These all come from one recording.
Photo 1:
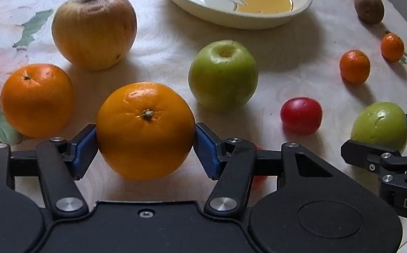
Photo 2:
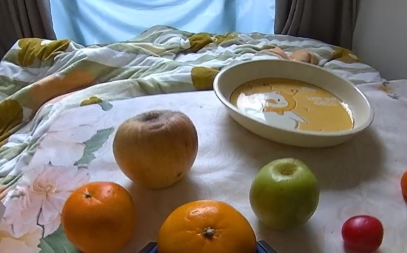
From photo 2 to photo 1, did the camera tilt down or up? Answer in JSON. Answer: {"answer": "down"}
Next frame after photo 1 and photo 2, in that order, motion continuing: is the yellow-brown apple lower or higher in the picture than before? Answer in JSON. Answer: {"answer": "lower"}
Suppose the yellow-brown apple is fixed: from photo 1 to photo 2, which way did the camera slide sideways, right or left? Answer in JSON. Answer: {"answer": "left"}
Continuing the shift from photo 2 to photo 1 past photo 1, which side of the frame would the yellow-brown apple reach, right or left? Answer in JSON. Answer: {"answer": "left"}
